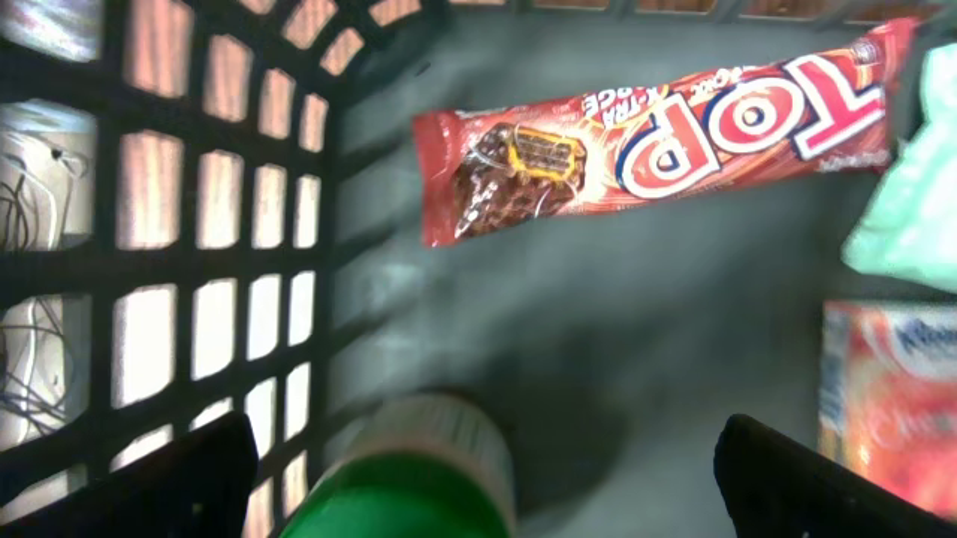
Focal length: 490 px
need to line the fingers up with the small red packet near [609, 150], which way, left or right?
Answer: right
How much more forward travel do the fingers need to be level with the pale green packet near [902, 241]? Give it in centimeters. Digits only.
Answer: 8.9
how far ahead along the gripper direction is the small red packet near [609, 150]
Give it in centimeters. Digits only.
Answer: 11.2
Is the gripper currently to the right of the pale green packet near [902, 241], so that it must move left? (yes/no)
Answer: No.
